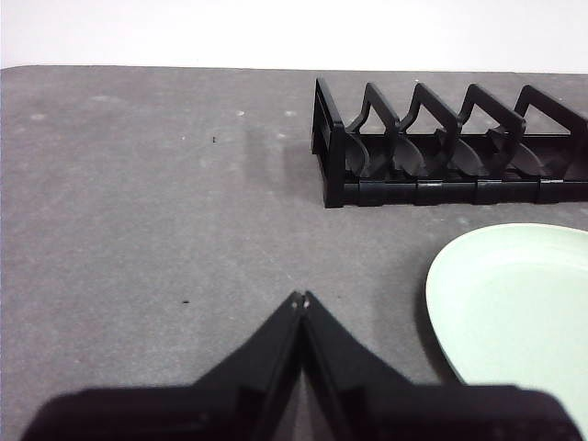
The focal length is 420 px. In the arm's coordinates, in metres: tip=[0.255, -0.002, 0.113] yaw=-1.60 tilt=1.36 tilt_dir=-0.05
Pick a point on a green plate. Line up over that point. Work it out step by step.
Green plate: at (518, 307)
Spot straight below the gripper: below the picture
Gap right in the picture ≈ 0.149 m
Gap up in the picture ≈ 0.104 m
Picture right, in the arm's axes = (cos(yaw), sin(yaw)) = (cos(-1.60), sin(-1.60)) = (-0.029, -1.000)
Picture up, in the arm's axes = (-sin(yaw), cos(yaw)) = (1.000, -0.029)
Move = gap right * picture right + gap up * picture up = 0.149 * (-0.029, -1.000) + 0.104 * (1.000, -0.029) = (0.100, -0.152) m
Goal = tip + move = (0.255, -0.002) + (0.100, -0.152) = (0.355, -0.154) m
Length of the move = sqrt(0.100^2 + (-0.152)^2) = 0.182 m
Lined up to begin with (within 0.02 m)? 0.182 >= 0.02, so no
